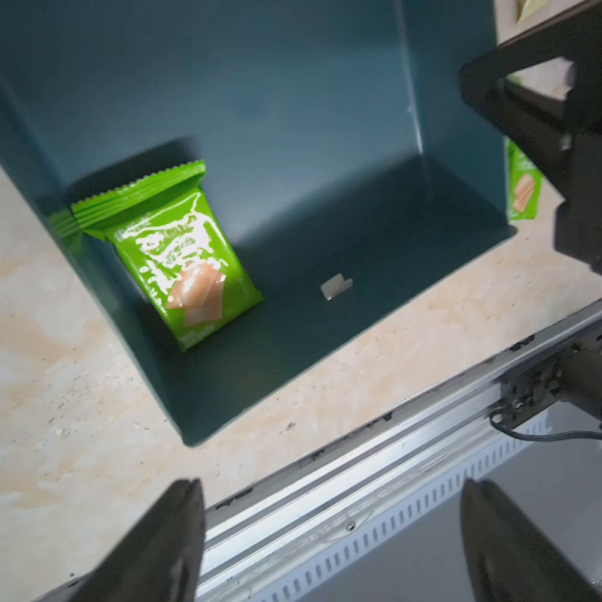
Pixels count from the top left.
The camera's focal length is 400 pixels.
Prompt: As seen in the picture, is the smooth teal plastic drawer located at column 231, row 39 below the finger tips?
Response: No.

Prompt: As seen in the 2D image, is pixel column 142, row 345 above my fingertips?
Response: Yes.

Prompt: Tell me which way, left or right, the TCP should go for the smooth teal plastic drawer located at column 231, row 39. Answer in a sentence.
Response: Relative to the gripper, the smooth teal plastic drawer located at column 231, row 39 is on the left.

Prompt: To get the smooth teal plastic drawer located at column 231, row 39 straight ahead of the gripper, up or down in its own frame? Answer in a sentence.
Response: For pointing at the smooth teal plastic drawer located at column 231, row 39, the required vertical shift in gripper coordinates is up.

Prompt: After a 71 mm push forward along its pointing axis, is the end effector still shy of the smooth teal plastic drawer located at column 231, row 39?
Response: yes

